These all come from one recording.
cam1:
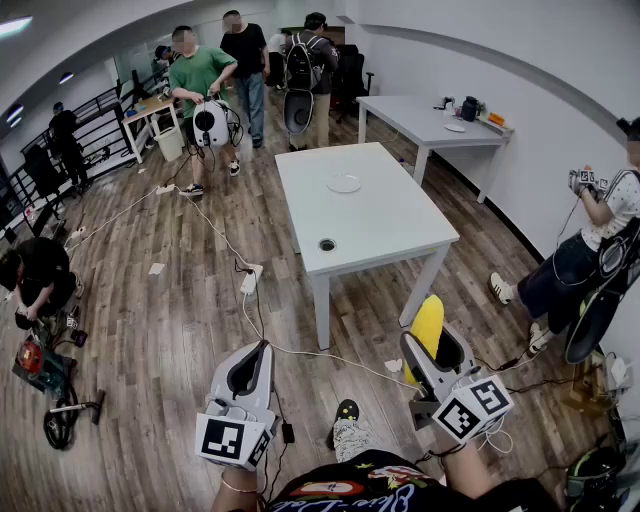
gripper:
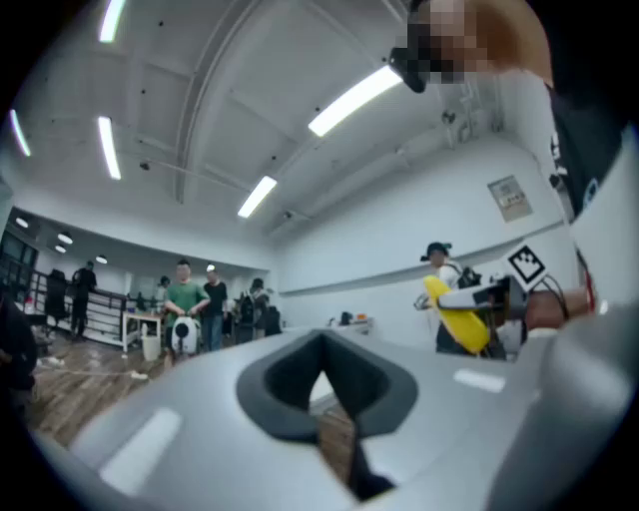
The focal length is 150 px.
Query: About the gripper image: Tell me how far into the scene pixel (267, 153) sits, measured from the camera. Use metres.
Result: 2.20 m
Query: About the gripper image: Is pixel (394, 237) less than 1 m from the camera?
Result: No
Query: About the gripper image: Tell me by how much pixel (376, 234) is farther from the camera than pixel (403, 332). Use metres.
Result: 0.52 m
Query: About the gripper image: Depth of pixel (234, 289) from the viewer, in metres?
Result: 6.47 m
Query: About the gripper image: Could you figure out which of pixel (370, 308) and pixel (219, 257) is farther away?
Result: Pixel (219, 257)
